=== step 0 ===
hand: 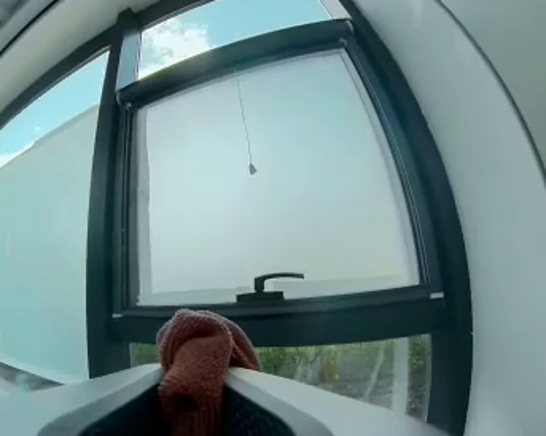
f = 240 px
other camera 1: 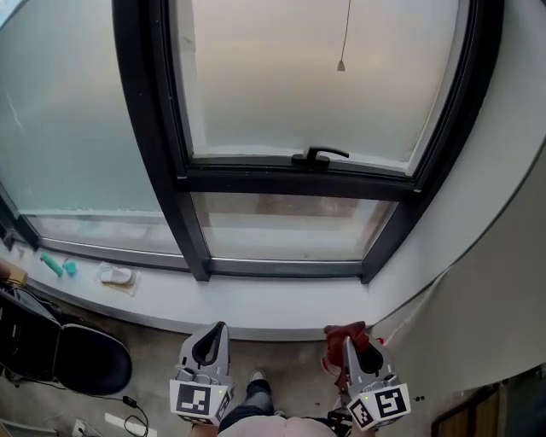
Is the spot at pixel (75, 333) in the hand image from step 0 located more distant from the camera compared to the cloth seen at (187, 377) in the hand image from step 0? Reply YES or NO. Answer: YES
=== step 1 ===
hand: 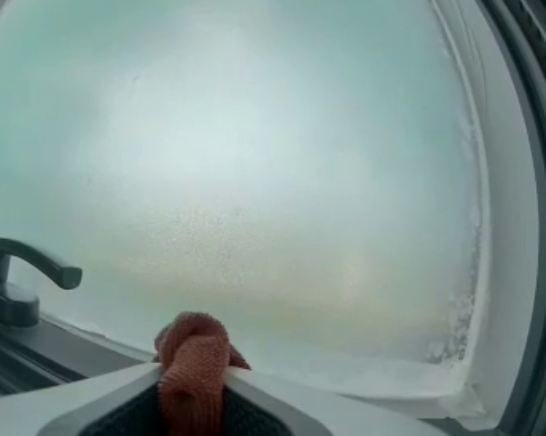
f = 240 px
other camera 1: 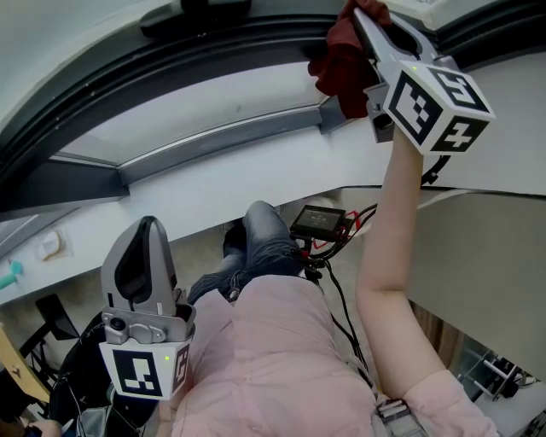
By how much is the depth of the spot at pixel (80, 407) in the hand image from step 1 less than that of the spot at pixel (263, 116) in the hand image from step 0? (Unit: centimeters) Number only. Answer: 73.8
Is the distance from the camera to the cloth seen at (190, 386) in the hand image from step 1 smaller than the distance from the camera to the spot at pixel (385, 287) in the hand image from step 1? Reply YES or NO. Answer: YES
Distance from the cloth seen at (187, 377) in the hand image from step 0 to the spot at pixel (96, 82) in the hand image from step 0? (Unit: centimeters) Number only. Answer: 146.0
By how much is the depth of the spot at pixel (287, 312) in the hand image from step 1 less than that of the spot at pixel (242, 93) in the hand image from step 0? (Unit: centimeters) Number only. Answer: 65.8
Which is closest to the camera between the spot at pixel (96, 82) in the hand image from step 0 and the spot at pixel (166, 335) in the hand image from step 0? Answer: spot at pixel (166, 335) in the hand image from step 0
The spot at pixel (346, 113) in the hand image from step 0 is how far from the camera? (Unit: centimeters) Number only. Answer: 75.7
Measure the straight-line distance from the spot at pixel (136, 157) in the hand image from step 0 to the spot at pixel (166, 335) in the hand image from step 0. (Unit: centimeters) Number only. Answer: 83.7
